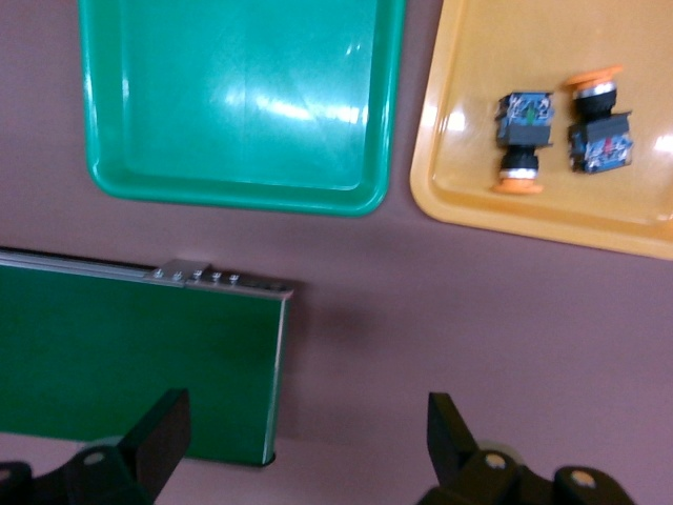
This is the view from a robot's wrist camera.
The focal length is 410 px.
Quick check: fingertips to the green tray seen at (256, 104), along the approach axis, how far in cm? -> 20.4cm
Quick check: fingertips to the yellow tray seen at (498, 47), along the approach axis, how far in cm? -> 19.2cm
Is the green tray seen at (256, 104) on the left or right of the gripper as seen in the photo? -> Left
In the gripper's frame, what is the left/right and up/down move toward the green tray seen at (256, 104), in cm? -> Left by 5.8cm / up by 16.5cm
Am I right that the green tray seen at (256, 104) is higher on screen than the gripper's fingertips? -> Yes
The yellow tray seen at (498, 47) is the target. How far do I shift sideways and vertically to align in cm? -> Right by 14.4cm / up by 20.8cm
